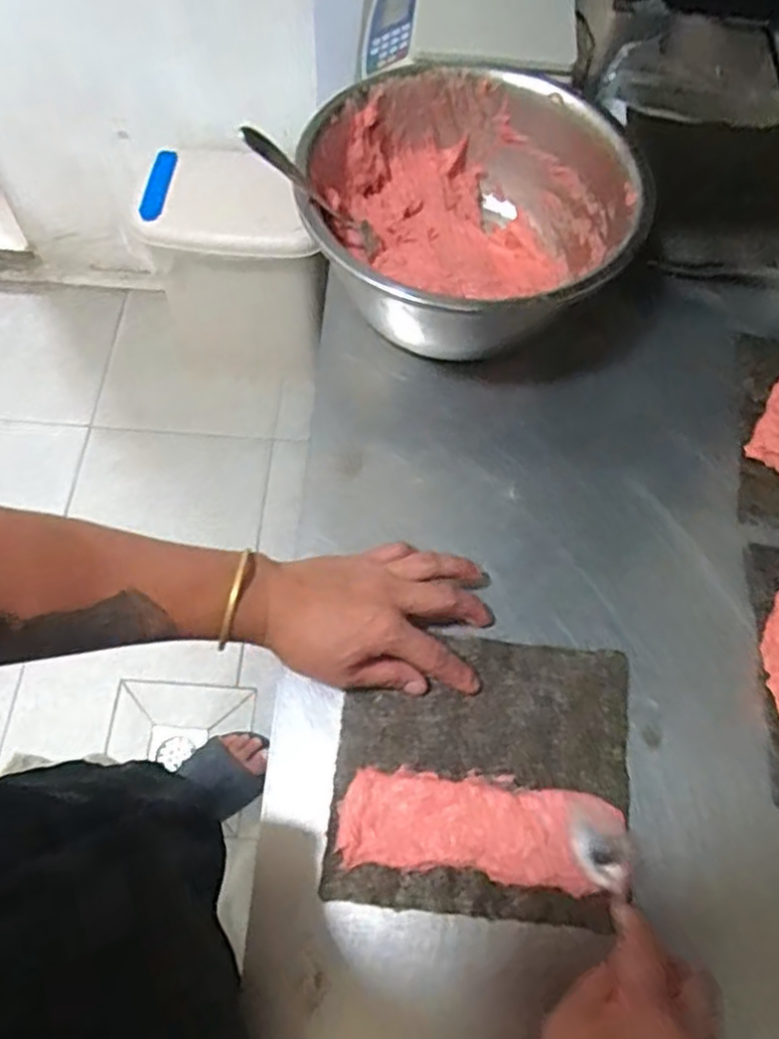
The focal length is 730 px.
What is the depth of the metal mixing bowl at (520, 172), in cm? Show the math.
Opposite edges: (295, 198), (656, 200)
Physical span ≈ 32.3 cm
Span in the image = √((656 - 295)² + (200 - 198)²) = 361 px
Distance from the camera = focal length · physical span / span in the image = 730 · 32.3 / 361 = 65.3 cm
